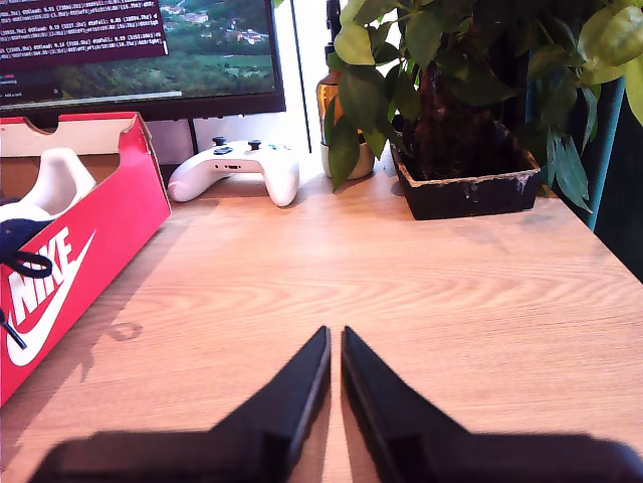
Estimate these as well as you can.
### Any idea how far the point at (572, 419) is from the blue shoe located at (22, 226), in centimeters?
About 36.2 cm.

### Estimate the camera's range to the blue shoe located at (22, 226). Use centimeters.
About 31.2 cm.

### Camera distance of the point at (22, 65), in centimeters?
About 44.3 cm.

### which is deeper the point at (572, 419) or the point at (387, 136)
The point at (387, 136).

